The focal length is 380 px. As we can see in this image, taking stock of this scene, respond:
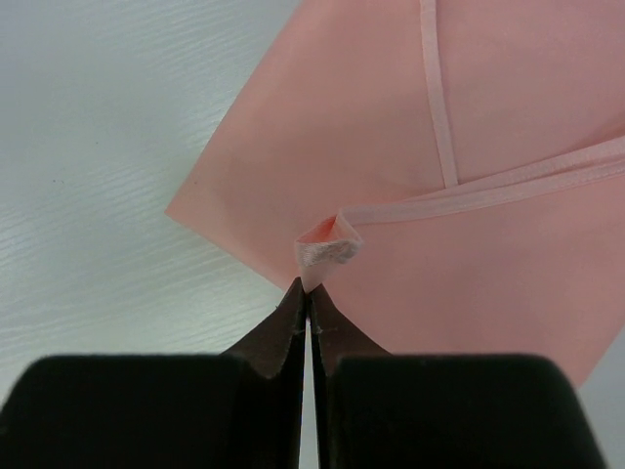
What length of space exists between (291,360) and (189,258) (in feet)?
0.46

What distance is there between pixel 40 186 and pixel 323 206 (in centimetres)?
15.8

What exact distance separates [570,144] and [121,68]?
24.5 centimetres

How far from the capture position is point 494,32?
0.20 m

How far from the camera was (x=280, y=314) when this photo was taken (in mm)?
115

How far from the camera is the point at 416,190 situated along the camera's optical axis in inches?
7.99

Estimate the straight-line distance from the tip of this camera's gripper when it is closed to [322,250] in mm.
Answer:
23

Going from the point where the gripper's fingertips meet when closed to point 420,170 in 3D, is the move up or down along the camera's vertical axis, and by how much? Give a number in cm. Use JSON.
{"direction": "up", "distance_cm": 5.5}

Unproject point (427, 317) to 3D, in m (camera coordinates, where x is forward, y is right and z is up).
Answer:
(0.207, 0.063, -0.044)

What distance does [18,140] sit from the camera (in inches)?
8.25

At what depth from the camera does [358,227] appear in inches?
8.05

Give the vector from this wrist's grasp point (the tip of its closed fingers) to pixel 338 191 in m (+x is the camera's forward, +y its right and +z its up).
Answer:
(0.055, 0.017, 0.044)

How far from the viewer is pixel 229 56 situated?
20.5 centimetres

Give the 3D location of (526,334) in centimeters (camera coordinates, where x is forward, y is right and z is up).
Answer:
(20.7, 11.8, -5.4)

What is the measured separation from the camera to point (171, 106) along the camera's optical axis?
0.21 m

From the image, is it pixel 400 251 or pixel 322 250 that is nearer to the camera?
pixel 322 250

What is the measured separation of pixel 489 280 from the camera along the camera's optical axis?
0.20m

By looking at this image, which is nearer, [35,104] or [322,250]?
[322,250]

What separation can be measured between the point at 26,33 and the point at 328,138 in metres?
0.17

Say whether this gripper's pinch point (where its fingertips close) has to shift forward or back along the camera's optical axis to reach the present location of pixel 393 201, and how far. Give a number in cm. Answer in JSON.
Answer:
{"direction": "forward", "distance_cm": 5.5}

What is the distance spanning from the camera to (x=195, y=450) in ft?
0.10

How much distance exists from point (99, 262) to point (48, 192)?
48 millimetres

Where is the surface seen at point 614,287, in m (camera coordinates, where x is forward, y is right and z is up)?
(0.205, 0.165, -0.028)

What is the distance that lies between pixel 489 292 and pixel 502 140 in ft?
0.27
